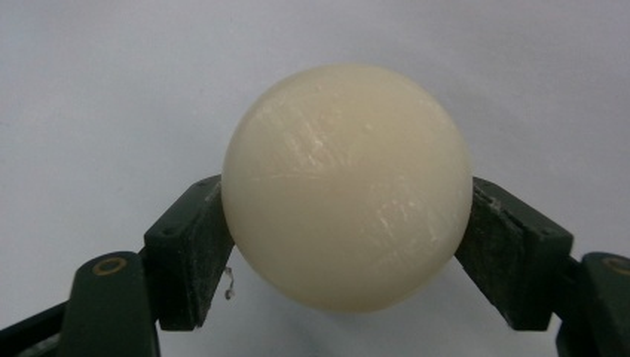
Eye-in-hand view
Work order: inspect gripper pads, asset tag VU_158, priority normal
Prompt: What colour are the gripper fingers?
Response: The gripper fingers are black.

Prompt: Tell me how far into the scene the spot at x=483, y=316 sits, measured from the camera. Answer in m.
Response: It's roughly 0.125 metres from the lens.

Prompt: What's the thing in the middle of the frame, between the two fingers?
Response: It's a smooth, round ball.

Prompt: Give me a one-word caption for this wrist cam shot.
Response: Grasping

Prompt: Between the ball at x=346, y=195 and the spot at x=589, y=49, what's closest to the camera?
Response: the ball at x=346, y=195

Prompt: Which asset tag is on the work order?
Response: Asset tag VU_158

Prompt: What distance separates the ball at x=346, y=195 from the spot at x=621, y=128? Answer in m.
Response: Approximately 0.122 metres.

